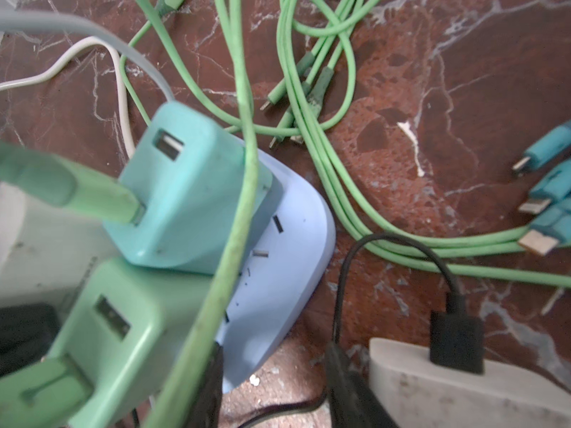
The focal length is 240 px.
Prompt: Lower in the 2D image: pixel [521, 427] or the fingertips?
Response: Pixel [521, 427] is lower in the 2D image.

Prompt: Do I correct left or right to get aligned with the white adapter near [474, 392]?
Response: The answer is right.

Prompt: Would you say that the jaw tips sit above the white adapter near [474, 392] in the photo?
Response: Yes.

